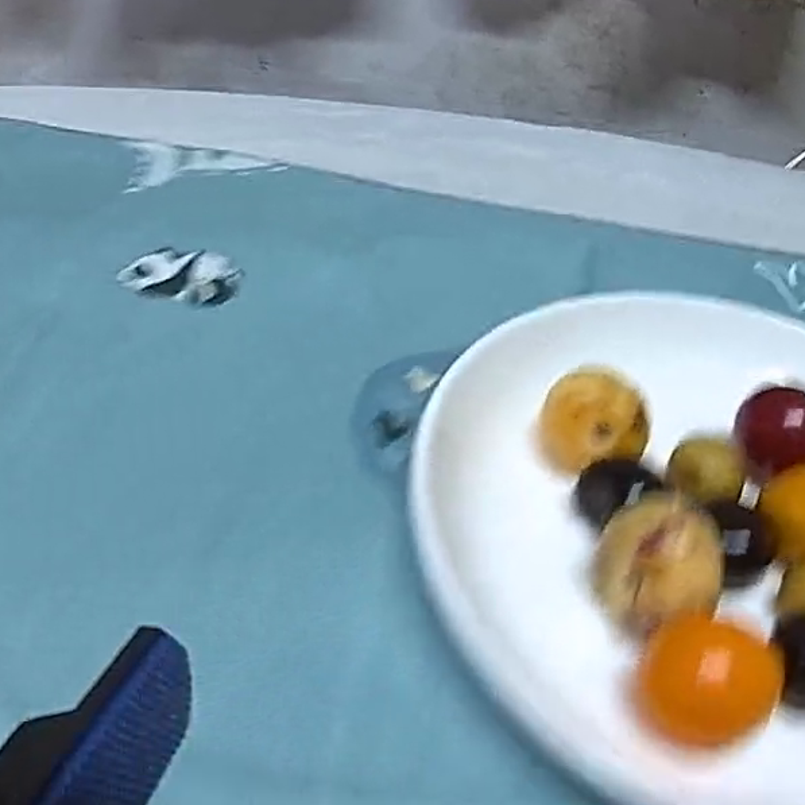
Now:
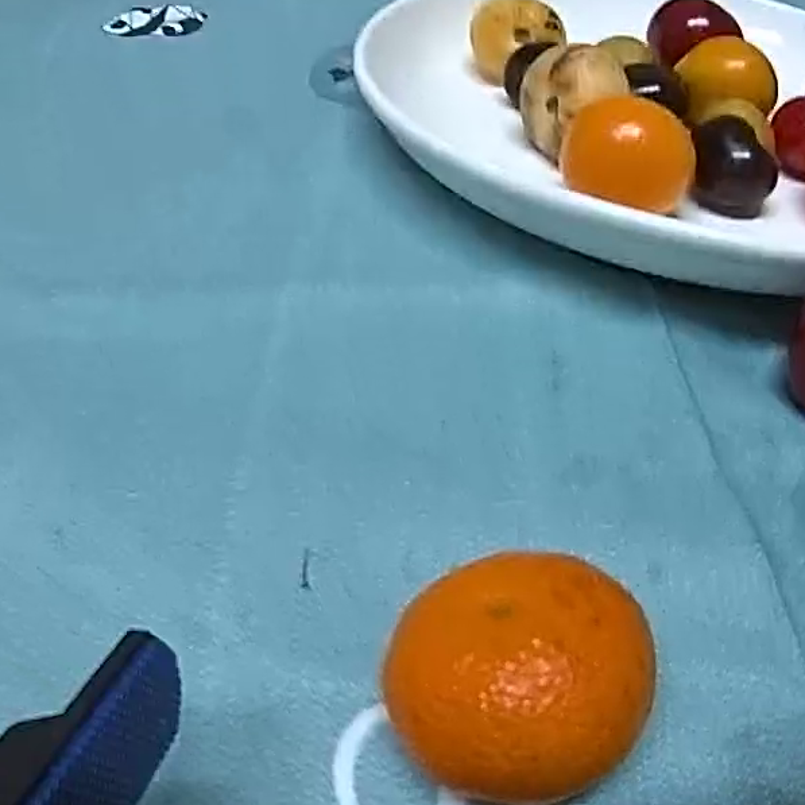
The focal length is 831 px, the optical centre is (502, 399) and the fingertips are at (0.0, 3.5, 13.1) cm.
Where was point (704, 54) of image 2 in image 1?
[800, 486]
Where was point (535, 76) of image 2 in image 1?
[621, 536]
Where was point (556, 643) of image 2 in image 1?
out of view
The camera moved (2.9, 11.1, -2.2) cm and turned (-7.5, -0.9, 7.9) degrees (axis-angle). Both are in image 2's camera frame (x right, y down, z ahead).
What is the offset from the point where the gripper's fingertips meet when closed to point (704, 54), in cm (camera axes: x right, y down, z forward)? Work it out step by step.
In image 1: (800, 486)
Lens distortion: too large to triangulate
Depth ≈ 28.5 cm
Right of the camera ≈ 7.5 cm
Down from the camera ≈ -12.9 cm
From the fingertips = (right, down, depth) - fingertips = (7.5, -12.9, 28.5) - (0.0, 3.5, 13.1) = (7.5, -16.4, 15.4) cm
Between the fingers? no
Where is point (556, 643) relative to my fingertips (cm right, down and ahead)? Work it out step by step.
In image 1: out of view, so can't triangulate
Depth ≈ 12.0 cm
Right of the camera = (x - centre x) × depth / focal length = (556 - 502) × 12.0 / 831 = 0.8 cm
Down from the camera = (y - centre y) × depth / focal length = (643 - 399) × 12.0 / 831 = 3.5 cm
From the fingertips = (right, down, depth) - fingertips = (0.8, 3.5, 12.0) - (0.0, 3.5, 13.1) = (0.8, 0.0, -1.1) cm
Between the fingers? yes
